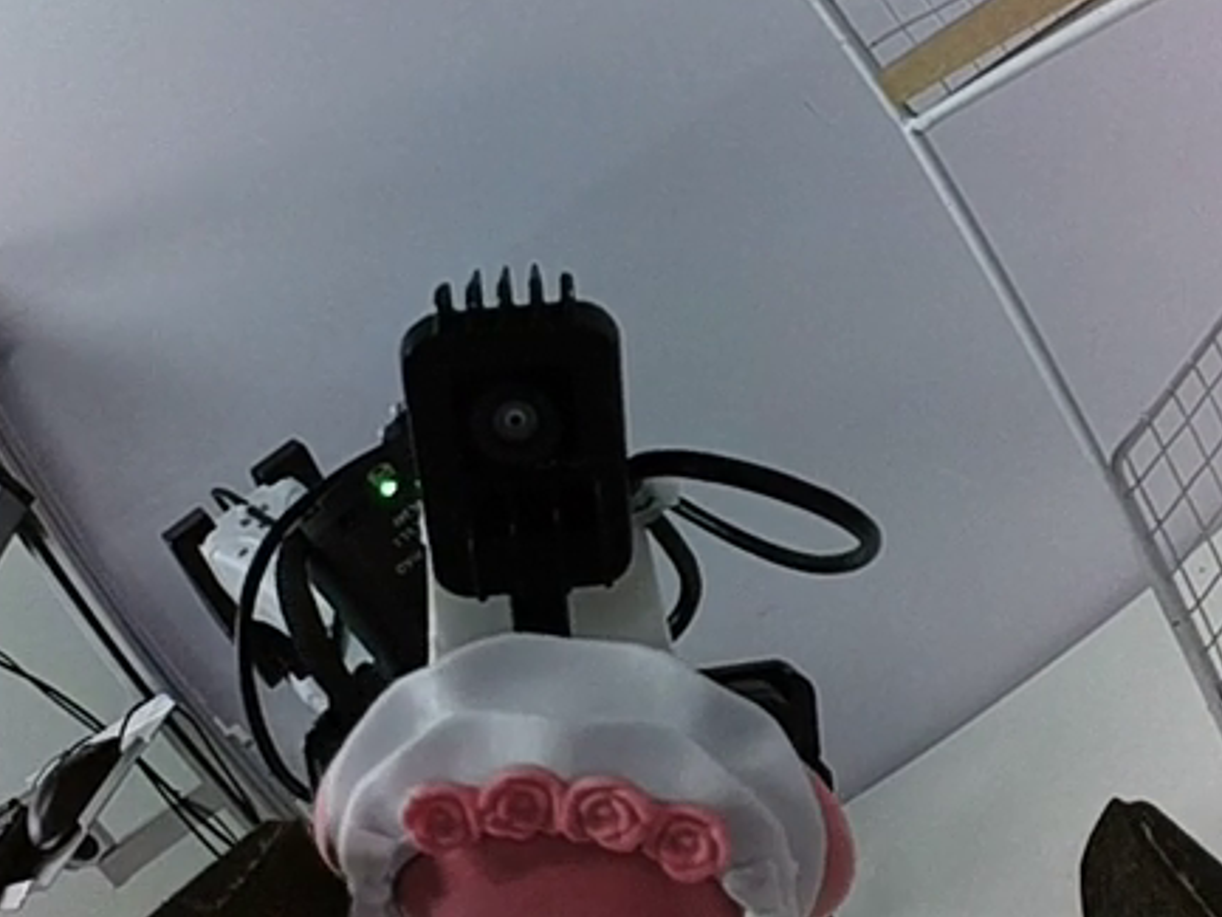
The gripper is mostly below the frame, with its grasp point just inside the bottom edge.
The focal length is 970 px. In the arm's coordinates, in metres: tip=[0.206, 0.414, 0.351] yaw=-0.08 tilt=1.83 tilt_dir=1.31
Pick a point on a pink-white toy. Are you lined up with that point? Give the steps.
Pink-white toy: at (591, 830)
Where the gripper would land if it went straight down: (699, 882)
Offset right in the picture ≈ 0.000 m
Offset up in the picture ≈ -0.012 m (as if seen from straight overhead; perspective puts the point's pixel above the landing spot)
Picture right, in the arm's axes = (cos(yaw), sin(yaw)) = (cos(-0.08), sin(-0.08)) = (0.997, -0.080)
Picture up, in the arm's axes = (-sin(yaw), cos(yaw)) = (0.080, 0.997)
Move = offset right × picture right + offset up × picture up = 0.000 × (0.997, -0.080) + (-0.012) × (0.080, 0.997) = (-0.001, -0.012) m
New position = tip + move = (0.206, 0.414) + (-0.001, -0.012) = (0.205, 0.402) m
Length of the move = √((-0.001)² + (-0.012)²) = 0.012 m
Lined up (within 0.02 m)? 0.012 < 0.02, so yes
